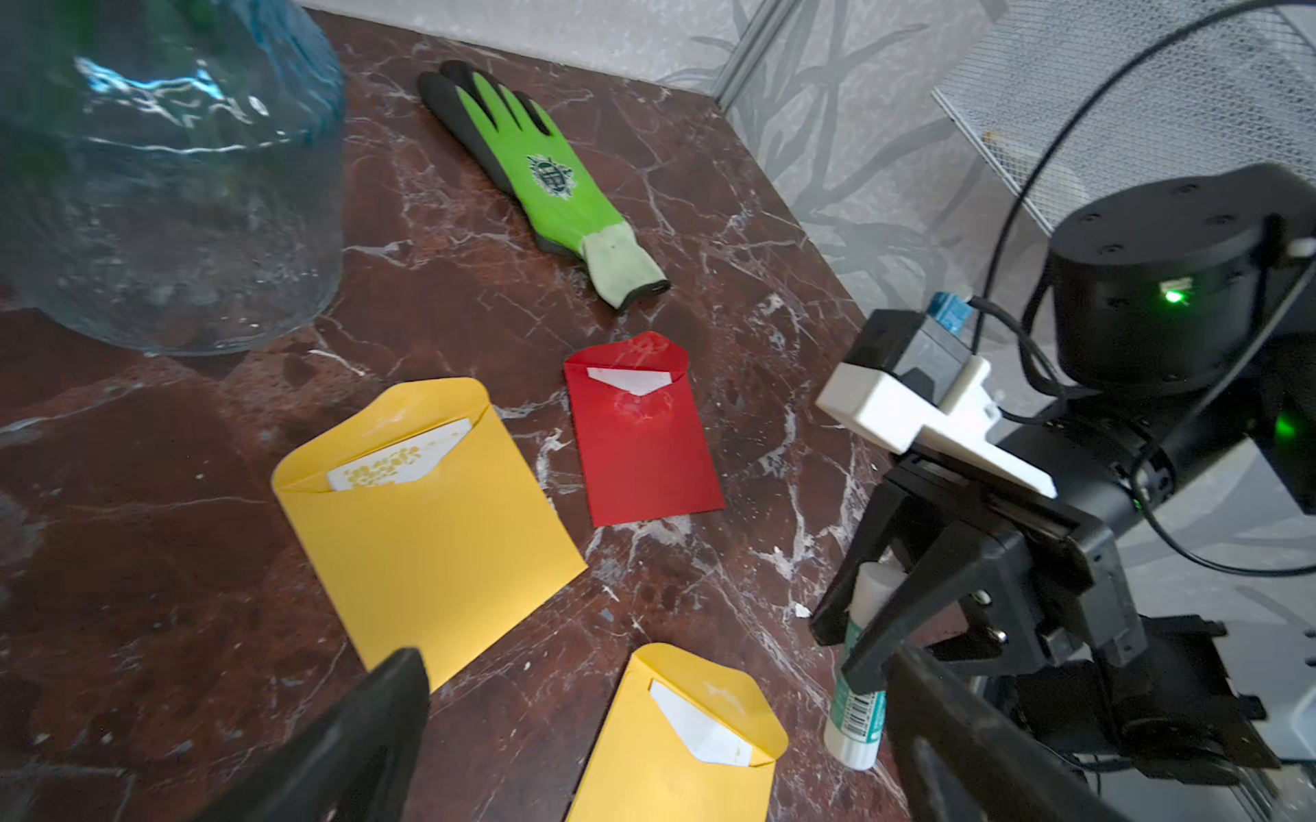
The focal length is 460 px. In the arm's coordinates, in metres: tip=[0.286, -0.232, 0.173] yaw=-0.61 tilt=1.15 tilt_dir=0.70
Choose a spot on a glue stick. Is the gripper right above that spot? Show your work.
Glue stick: at (858, 710)
Where the gripper would land: (475, 717)
Offset right in the image ≈ 0.147 m
Offset up in the image ≈ 0.001 m
Image right, in the arm's axes = (cos(yaw), sin(yaw)) = (cos(-0.61), sin(-0.61)) = (0.820, -0.573)
Image up, in the arm's axes = (-sin(yaw), cos(yaw)) = (0.573, 0.820)
Move = offset right × image right + offset up × image up = 0.147 × (0.820, -0.573) + 0.001 × (0.573, 0.820) = (0.121, -0.083) m
Goal = tip + move = (0.286, -0.232) + (0.121, -0.083) = (0.407, -0.315) m
Distance to move = √(0.121² + (-0.083)²) = 0.147 m
Lined up (within 0.02 m)? 0.147 ≥ 0.02, so no
